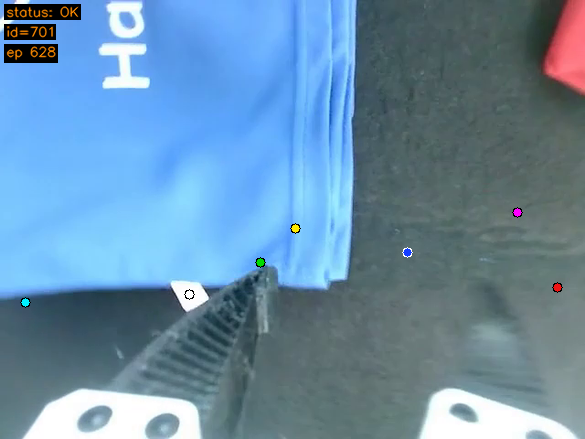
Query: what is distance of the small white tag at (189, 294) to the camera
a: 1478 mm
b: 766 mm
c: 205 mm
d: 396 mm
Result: c: 205 mm
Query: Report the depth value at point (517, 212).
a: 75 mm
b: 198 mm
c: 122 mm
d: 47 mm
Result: b: 198 mm
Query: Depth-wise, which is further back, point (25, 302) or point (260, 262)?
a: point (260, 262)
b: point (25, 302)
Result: b: point (25, 302)
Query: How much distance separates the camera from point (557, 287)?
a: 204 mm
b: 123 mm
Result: a: 204 mm
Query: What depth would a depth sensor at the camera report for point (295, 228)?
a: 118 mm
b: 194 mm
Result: b: 194 mm
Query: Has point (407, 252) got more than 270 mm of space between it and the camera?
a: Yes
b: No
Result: b: No
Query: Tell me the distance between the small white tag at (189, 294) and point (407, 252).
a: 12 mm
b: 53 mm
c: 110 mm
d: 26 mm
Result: c: 110 mm
